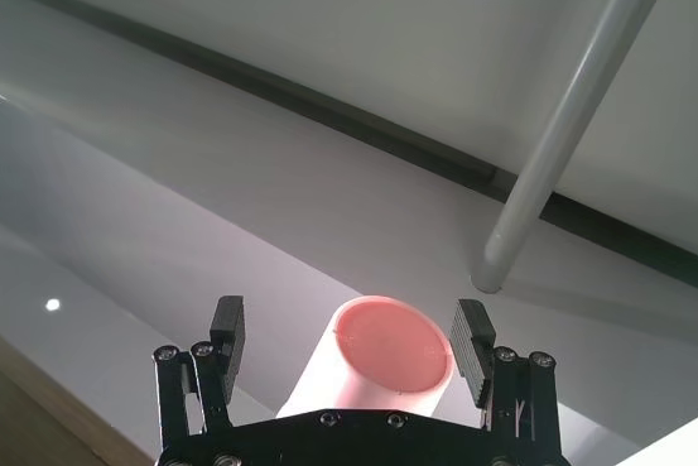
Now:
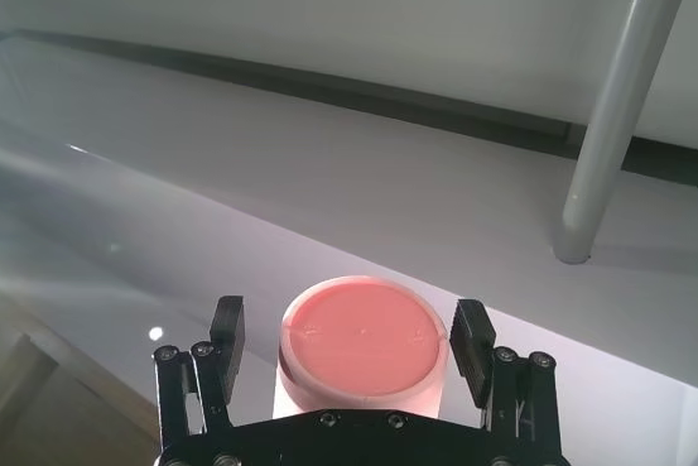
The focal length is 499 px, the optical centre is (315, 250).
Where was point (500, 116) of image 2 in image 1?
[439, 150]
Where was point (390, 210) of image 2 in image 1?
[332, 219]
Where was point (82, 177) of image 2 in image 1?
[12, 132]
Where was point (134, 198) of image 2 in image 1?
[69, 165]
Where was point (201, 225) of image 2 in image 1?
[140, 204]
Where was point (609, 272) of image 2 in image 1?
[515, 304]
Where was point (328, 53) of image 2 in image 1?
[291, 59]
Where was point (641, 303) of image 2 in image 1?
[538, 335]
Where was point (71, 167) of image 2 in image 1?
[1, 119]
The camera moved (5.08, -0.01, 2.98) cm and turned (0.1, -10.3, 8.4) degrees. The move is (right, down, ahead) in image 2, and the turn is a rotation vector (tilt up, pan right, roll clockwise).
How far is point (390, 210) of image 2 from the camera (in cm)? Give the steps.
Same point in image 1: (332, 219)
Lens distortion: small
Without the rotation = (332, 219) rotated by (-0.1, 10.3, -8.4) degrees = (418, 210)
Parallax in x = 418 - 390 = 28 px
Pixels from centre = 418 - 315 = 103 px
Depth = (focal length * move right - pixels from centre * move ahead) / parallax = (499 * 5.08 - 103 * 2.98) / 28 = (2534.92 - 306.94) / 28 = 2227.98 / 28 = 79.6 cm
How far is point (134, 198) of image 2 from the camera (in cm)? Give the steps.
Same point in image 1: (69, 165)
Lens distortion: small
Without the rotation = (69, 165) rotated by (-0.1, 10.3, -8.4) degrees = (163, 200)
Parallax in x = 163 - 134 = 29 px
Pixels from centre = 163 - 315 = -152 px
Depth = (focal length * move right - pixels from centre * move ahead) / parallax = (499 * 5.08 - (-152) * 2.98) / 29 = (2534.92 - (-452.96)) / 29 = 2987.88 / 29 = 103.0 cm
